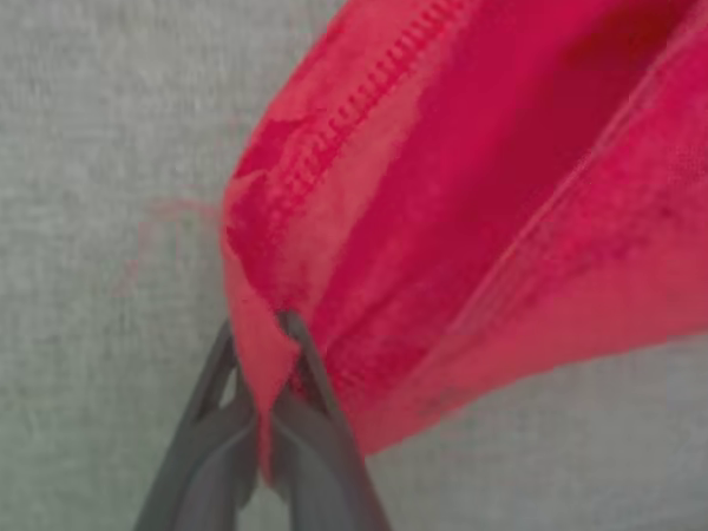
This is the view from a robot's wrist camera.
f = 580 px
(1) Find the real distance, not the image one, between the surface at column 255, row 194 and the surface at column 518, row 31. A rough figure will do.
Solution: 0.07 meters
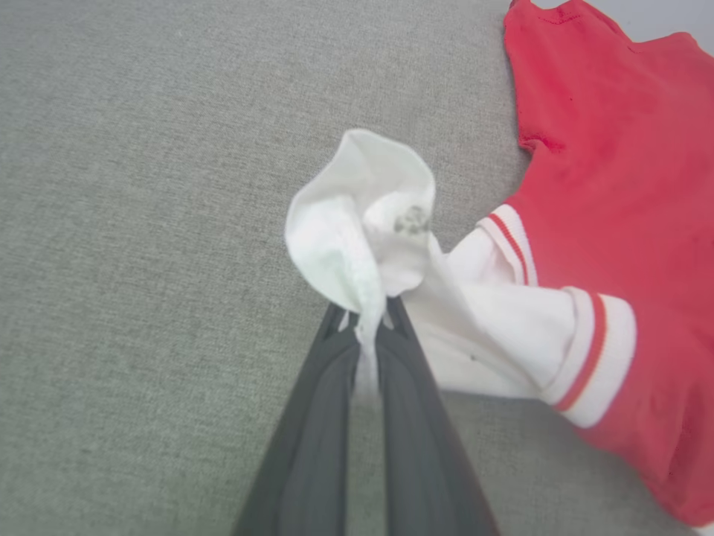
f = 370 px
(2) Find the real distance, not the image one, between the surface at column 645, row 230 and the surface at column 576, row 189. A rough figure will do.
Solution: 0.04 meters
